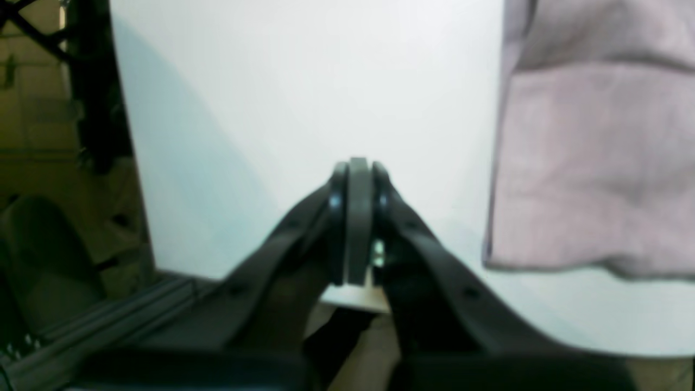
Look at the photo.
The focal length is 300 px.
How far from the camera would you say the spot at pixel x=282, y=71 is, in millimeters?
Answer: about 170 millimeters
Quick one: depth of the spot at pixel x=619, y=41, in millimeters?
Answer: about 115 millimeters
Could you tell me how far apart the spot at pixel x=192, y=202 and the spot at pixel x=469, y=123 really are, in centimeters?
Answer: about 19 centimeters
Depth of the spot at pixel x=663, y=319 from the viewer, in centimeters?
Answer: about 13 centimeters
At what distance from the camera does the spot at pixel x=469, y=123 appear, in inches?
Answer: about 5 inches
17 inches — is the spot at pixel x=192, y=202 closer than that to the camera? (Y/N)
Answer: Y
